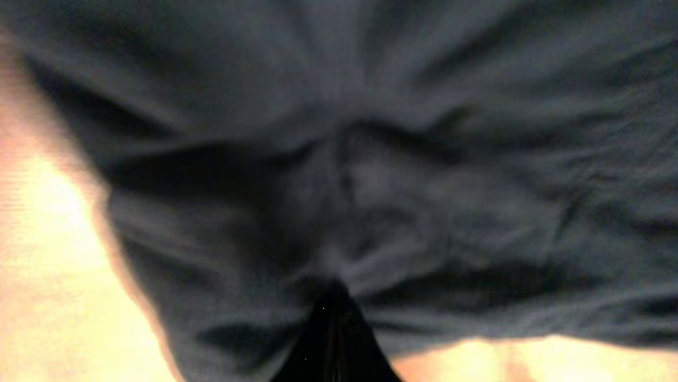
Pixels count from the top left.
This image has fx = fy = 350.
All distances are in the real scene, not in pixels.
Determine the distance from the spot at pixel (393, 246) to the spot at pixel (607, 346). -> The distance separating the spot at pixel (393, 246) and the spot at pixel (607, 346) is roughly 0.164 m.
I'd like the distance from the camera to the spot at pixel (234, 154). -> The camera is separated from the spot at pixel (234, 154) by 0.112 m.
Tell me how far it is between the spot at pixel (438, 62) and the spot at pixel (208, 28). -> The distance of the spot at pixel (438, 62) from the spot at pixel (208, 28) is about 0.064 m.
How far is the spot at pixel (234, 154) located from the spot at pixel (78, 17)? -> The distance of the spot at pixel (234, 154) from the spot at pixel (78, 17) is about 0.051 m.
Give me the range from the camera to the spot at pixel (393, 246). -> The distance between the camera and the spot at pixel (393, 246) comes out to 0.141 m.
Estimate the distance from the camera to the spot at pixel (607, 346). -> Looking through the camera, the spot at pixel (607, 346) is about 0.202 m away.
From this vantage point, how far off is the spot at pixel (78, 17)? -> The spot at pixel (78, 17) is at a depth of 0.082 m.
